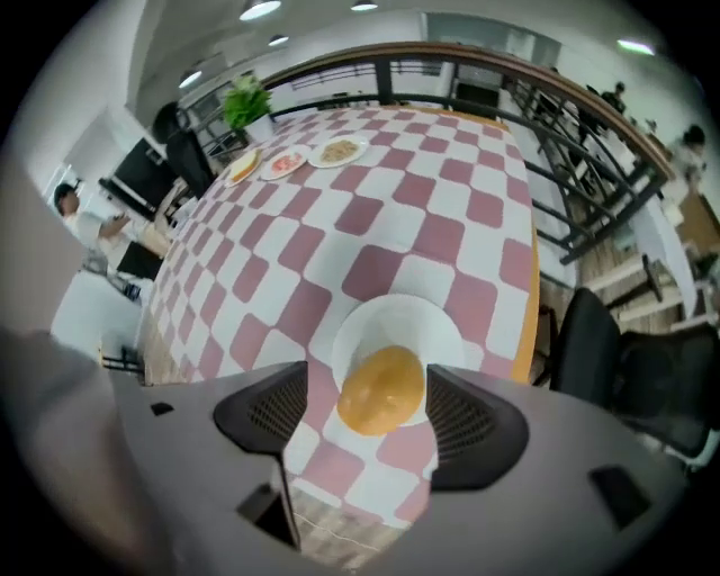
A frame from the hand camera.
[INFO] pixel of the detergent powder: Not found.
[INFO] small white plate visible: True.
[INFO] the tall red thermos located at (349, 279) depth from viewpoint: Not found.
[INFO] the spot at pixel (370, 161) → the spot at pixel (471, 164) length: 8.6 inches.
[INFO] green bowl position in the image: No green bowl in view.
